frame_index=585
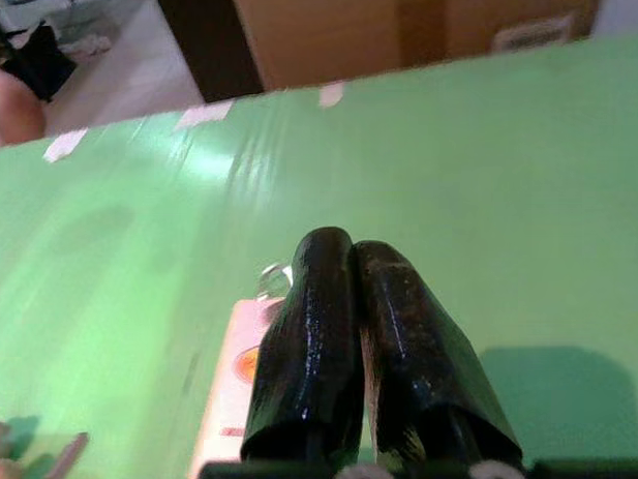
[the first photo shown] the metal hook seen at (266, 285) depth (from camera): 0.212 m
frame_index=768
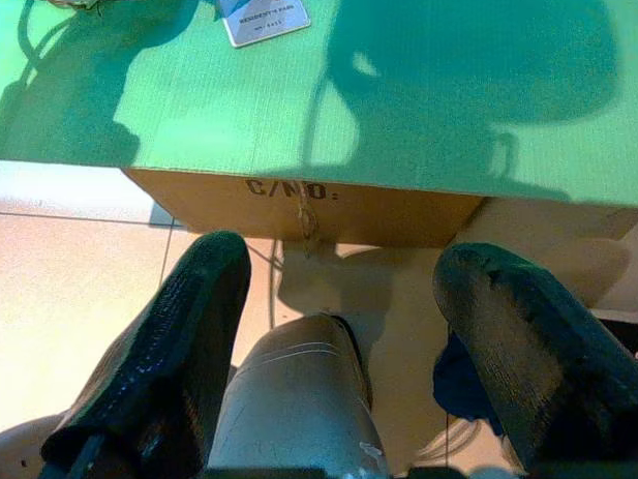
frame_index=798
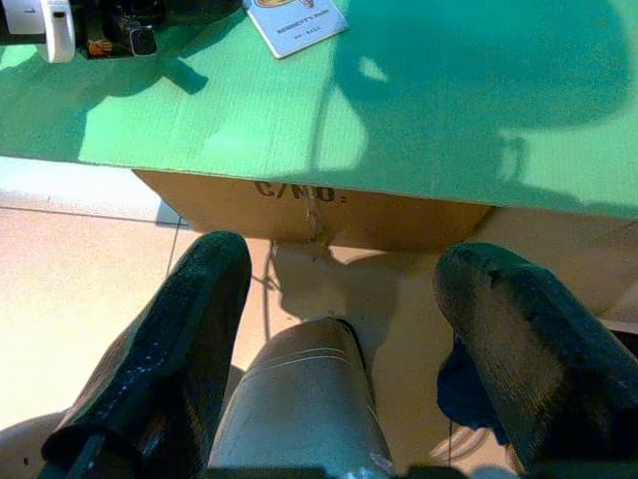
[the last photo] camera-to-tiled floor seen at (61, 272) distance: 0.798 m
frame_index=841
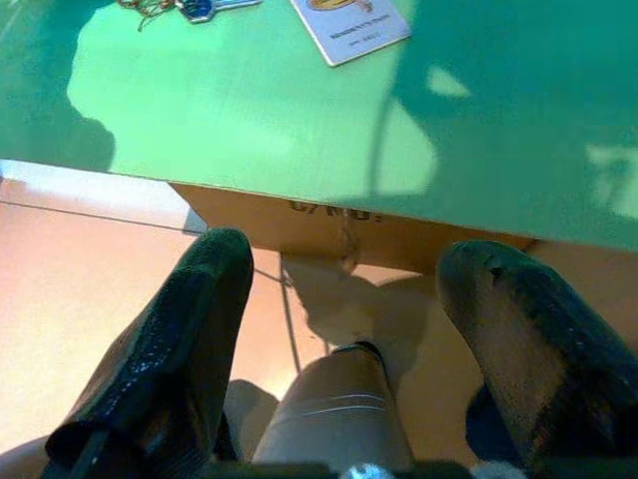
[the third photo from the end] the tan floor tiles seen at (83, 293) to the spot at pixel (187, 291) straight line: 0.833 m
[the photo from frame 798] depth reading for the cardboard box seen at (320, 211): 0.616 m
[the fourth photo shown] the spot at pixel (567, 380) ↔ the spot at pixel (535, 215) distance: 0.163 m
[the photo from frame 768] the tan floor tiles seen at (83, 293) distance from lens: 0.782 m
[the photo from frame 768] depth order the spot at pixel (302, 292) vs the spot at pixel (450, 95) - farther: The spot at pixel (302, 292)
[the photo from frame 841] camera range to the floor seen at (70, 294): 0.791 m
